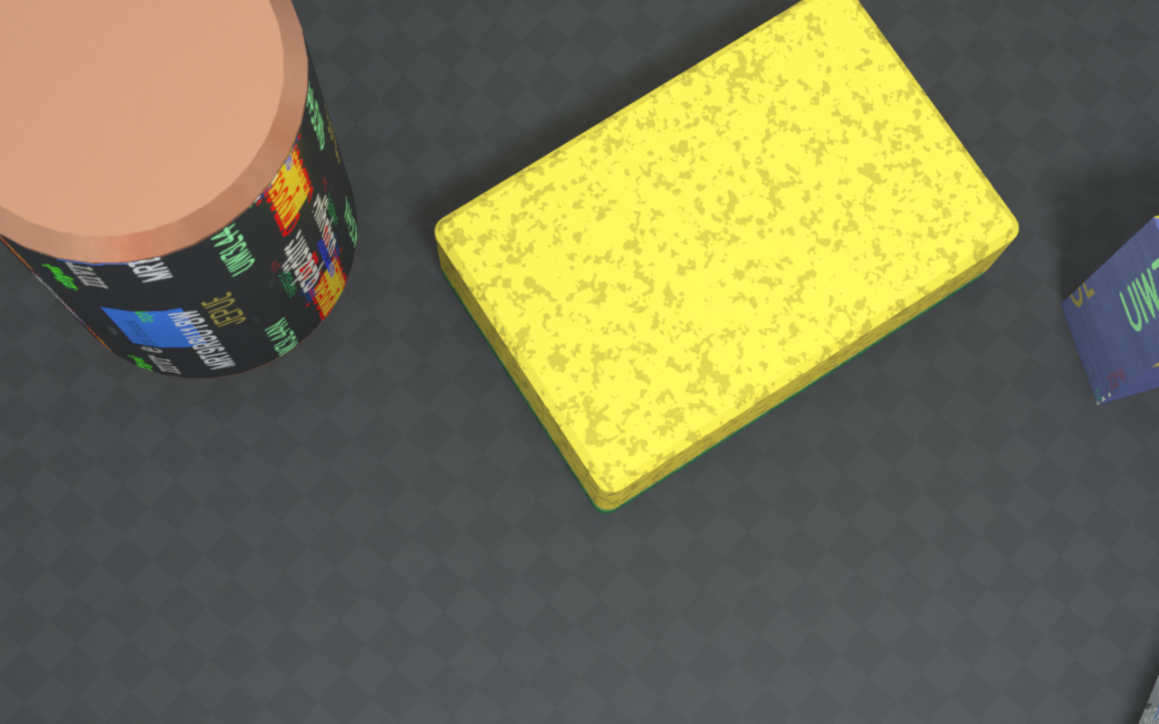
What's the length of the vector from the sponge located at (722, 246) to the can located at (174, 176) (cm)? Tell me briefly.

Straight line: 13.3 cm.

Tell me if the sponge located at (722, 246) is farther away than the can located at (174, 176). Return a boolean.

True

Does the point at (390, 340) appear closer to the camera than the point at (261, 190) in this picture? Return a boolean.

False

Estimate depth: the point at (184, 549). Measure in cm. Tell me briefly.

Its depth is about 44.9 cm.

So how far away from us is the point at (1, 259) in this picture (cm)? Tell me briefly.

Roughly 46.4 cm from the viewpoint.

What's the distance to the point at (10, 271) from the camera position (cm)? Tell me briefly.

Estimated at 46.3 cm.

